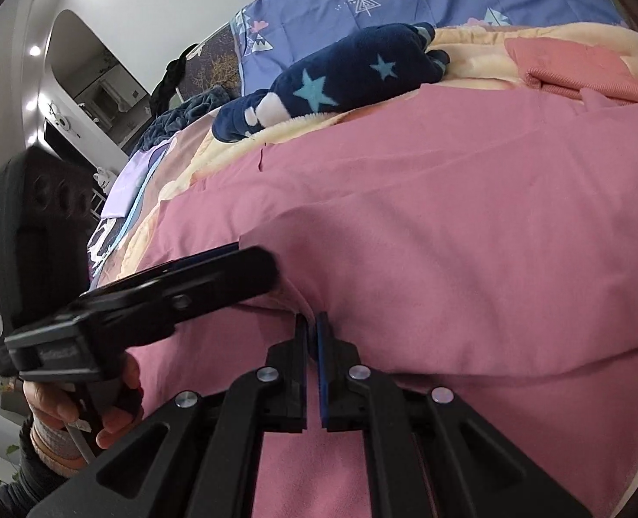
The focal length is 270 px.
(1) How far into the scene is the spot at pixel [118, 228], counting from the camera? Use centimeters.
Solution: 66.2 centimeters
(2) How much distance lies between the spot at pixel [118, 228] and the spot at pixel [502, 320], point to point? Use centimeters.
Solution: 91.5 centimeters
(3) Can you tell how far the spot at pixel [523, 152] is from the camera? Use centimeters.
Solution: 10.3 centimeters
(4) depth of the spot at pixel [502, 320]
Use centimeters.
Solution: 7.9 centimeters
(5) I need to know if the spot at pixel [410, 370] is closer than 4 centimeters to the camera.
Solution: no
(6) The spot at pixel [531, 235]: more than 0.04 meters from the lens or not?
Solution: yes
